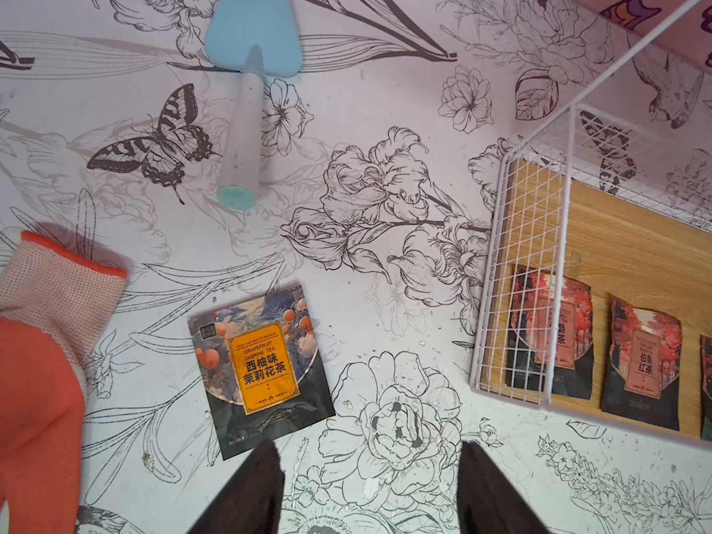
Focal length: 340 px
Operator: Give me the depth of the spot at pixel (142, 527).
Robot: Around 0.216 m.
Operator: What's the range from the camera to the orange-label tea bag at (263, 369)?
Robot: Around 0.237 m.
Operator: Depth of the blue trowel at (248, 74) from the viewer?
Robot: Around 0.265 m.
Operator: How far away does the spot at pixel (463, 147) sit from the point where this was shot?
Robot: Around 0.304 m.
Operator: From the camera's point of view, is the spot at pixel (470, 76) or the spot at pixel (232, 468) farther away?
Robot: The spot at pixel (470, 76).
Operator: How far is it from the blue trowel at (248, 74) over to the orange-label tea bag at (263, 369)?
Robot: Around 0.206 m.
